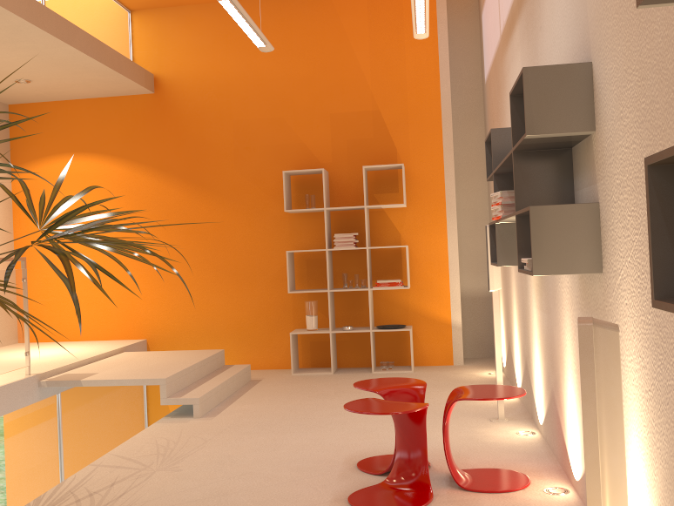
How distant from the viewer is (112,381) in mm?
5779

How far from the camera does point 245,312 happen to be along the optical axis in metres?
8.01

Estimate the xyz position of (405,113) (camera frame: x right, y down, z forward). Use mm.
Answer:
(689, -1408, 7801)

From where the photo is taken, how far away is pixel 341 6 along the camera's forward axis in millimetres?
7871

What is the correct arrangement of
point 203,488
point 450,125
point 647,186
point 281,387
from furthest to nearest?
1. point 450,125
2. point 281,387
3. point 203,488
4. point 647,186

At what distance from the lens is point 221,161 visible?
8.03 m

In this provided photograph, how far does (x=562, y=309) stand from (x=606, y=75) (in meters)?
1.45

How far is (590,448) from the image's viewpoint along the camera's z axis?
5.28 feet

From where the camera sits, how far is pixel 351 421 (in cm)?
540

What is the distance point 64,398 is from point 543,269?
4709mm

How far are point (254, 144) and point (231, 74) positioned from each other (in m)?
0.78

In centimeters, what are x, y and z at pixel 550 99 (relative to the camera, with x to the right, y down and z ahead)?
(80, -58, 292)

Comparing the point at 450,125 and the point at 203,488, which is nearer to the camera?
the point at 203,488

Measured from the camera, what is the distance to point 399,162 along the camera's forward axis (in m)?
7.81

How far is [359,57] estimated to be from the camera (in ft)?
25.8

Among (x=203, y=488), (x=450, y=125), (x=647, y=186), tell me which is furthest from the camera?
(x=450, y=125)

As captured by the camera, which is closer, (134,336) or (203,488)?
(203,488)

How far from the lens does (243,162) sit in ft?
26.2

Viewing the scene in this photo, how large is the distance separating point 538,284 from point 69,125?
5.66 metres

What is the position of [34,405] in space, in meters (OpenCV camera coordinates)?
(-2.32, 1.17, 5.86)

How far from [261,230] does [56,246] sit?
458 cm

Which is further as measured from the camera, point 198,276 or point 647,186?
point 198,276

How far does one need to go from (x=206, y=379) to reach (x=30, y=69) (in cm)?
320
